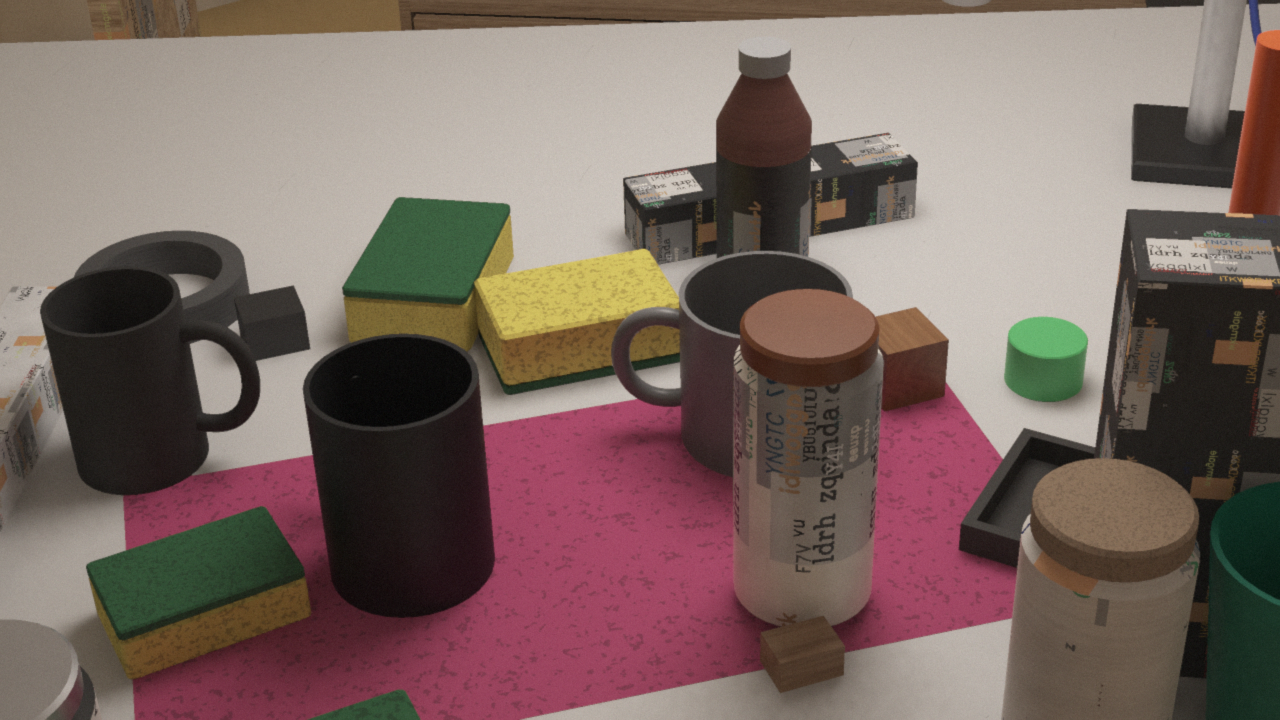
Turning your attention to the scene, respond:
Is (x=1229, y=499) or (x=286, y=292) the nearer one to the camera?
(x=1229, y=499)

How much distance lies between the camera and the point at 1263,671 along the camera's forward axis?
2.387 feet

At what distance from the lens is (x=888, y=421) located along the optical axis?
1.01 m

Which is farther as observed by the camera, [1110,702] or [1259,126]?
[1259,126]

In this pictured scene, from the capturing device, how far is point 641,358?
105.5 cm

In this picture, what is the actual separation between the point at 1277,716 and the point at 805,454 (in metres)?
0.22

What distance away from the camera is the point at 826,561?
2.756 ft

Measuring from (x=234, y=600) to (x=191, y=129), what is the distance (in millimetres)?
575

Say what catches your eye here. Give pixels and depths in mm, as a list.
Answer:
- box [838,197]: 1174 mm

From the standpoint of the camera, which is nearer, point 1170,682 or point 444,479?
point 1170,682

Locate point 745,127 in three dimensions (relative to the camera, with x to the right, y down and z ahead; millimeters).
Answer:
(61, -133, 1061)

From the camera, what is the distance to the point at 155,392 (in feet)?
3.10

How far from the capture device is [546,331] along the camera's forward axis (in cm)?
102.6

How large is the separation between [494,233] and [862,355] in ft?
1.26

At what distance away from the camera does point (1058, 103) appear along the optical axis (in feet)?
4.39

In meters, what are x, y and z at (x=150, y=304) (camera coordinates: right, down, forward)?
(-0.261, -0.030, 0.984)

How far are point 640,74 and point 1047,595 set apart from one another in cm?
76.7

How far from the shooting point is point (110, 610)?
0.85 metres
